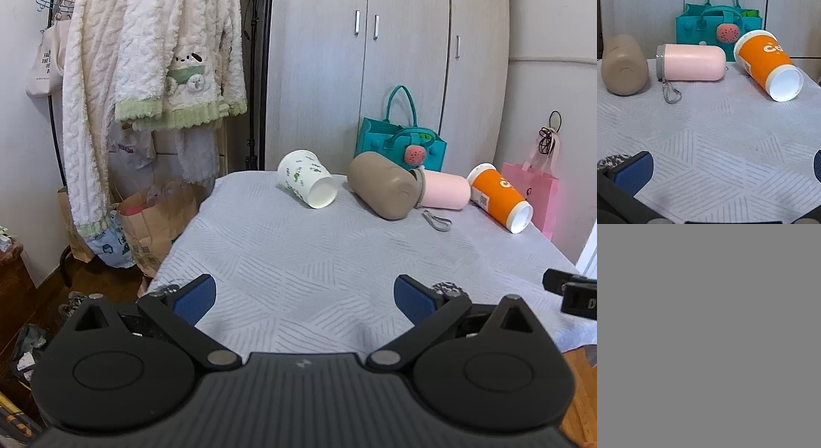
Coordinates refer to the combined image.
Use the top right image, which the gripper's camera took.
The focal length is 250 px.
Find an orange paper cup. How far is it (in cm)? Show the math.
Position in the image: (768, 64)
Edges: (754, 80), (784, 52)
Apparent span = √((784 − 754)² + (80 − 52)²) = 41 px
True span ≈ 6.7 cm
Depth = focal length × true span / apparent span = 250 × 6.7 / 41 = 40.9 cm
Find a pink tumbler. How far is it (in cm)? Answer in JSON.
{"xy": [691, 62], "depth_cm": 39.4}
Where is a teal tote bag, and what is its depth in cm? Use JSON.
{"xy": [718, 24], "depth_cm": 79.9}
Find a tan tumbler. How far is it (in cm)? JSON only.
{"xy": [624, 64], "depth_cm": 32.9}
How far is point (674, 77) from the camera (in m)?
0.399
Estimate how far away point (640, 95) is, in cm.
35.9
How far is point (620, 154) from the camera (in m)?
0.242
